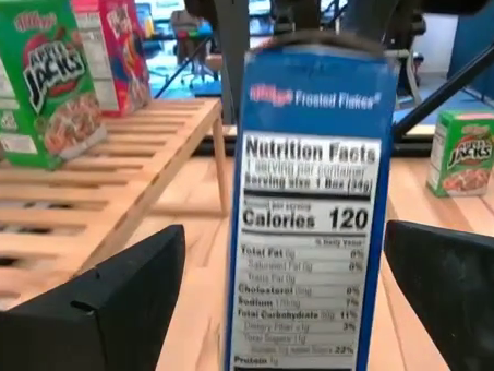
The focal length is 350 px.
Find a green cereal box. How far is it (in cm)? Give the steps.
Position in the image: (469, 130)
Opposite edges: (459, 195), (470, 113)
Size in pixels = sqrt((470 - 459)^2 + (195 - 113)^2) = 83 px
True size ≈ 12.4 cm
Distance from the camera = focal length * true size / size in pixels = 350 * 12.4 / 83 = 52.3 cm
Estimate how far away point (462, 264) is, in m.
0.072
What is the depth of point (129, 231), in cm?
21.4
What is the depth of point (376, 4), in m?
0.114
